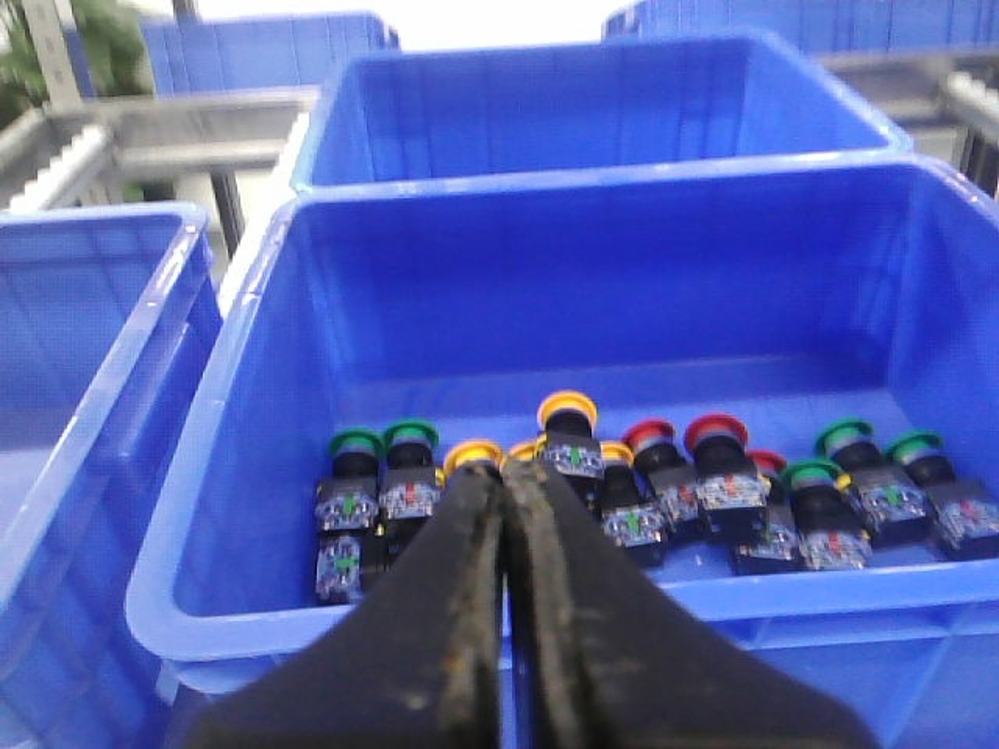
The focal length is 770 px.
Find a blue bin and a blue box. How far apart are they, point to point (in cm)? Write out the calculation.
Blue bin: pixel (110, 311), depth ≈ 52.2 cm
Blue box: pixel (720, 97), depth ≈ 75.5 cm
Difference across the image ≈ 52.4 cm
Depth difference = 75.5 - 52.2 = 23.3 cm
Total distance = √(difference across the image² + depth difference²) = √(52.4² + 23.3²) = 57.3 cm
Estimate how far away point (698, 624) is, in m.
0.070
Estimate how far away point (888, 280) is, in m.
0.538
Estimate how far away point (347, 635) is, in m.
0.068
